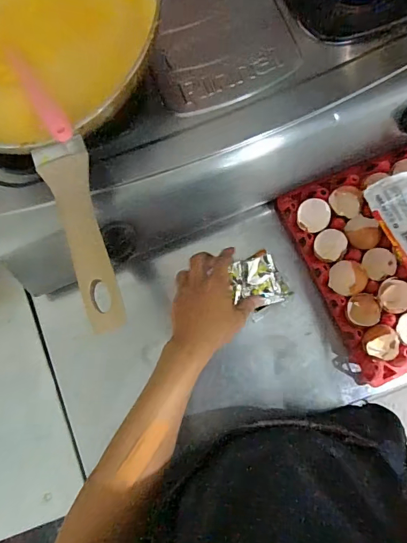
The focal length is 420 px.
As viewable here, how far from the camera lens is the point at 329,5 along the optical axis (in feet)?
1.759

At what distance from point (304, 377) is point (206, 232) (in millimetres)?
241

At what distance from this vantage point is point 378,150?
1.900 feet

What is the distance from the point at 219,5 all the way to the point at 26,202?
354 mm

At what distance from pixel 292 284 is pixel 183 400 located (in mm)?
252

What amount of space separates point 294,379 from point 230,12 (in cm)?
48.3

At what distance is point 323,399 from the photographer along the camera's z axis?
0.548 metres

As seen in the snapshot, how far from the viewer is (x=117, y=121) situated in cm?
49.2

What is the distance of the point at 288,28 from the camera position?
1.734 ft

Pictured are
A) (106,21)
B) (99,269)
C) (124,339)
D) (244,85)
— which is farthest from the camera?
(124,339)

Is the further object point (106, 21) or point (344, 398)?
point (344, 398)

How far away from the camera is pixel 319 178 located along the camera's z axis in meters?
0.590

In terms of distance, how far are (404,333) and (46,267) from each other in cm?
48.2

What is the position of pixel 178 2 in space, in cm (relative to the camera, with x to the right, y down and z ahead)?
(-3.2, -34.4, 54.5)

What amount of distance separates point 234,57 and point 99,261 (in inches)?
12.77

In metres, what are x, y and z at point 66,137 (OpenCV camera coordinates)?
(-0.127, -0.122, 0.389)

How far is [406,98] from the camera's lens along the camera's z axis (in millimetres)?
549

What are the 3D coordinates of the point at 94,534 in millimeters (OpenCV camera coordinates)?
(-91, 220, 341)

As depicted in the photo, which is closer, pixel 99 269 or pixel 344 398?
pixel 99 269

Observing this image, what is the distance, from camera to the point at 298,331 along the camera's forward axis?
22.22 inches

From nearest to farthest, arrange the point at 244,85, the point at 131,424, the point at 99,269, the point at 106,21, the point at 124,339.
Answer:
the point at 99,269
the point at 131,424
the point at 106,21
the point at 244,85
the point at 124,339

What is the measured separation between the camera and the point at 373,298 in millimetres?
524

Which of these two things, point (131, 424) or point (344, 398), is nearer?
point (131, 424)
